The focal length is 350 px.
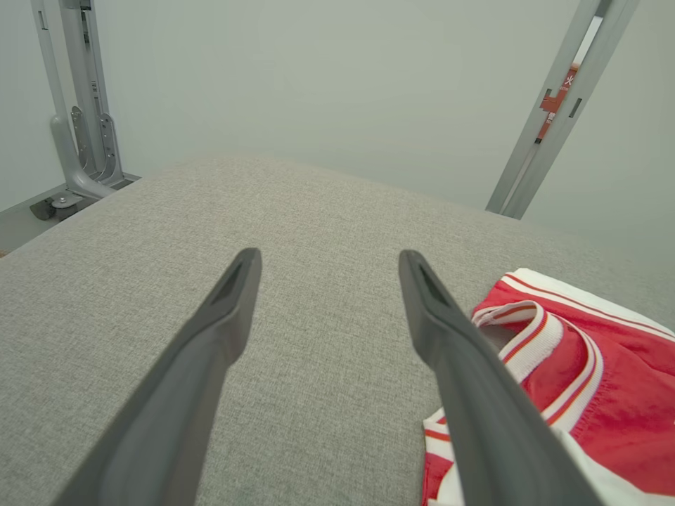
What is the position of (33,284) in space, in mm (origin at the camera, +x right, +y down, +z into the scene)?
(-224, 24, 235)

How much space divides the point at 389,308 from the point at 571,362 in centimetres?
11.7

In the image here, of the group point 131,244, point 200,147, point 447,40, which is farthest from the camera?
point 200,147

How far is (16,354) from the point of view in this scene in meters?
0.19

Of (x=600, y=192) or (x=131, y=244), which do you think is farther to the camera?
(x=600, y=192)

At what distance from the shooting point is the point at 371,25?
0.62 m

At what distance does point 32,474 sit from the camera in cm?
15.4

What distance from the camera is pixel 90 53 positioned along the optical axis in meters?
0.74

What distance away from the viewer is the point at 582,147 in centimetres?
65.2

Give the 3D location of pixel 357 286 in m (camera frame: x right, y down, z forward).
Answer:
(0.016, 0.027, 0.278)

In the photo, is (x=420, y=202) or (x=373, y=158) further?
(x=373, y=158)

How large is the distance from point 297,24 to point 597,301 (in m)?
0.67

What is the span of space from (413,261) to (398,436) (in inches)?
5.55

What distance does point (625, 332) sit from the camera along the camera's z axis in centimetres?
25.4

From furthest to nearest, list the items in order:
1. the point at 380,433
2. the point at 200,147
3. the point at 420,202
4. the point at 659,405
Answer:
the point at 200,147, the point at 420,202, the point at 659,405, the point at 380,433

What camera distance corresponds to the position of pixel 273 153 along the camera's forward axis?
800 millimetres

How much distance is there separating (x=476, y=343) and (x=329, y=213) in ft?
0.98

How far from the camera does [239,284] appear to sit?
0.09 metres

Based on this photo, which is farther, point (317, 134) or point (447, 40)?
point (317, 134)

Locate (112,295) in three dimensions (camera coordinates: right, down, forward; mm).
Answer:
(-162, 31, 236)

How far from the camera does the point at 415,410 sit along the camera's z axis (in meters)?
0.21

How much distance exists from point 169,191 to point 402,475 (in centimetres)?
33.9

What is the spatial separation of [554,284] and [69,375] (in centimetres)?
36.2
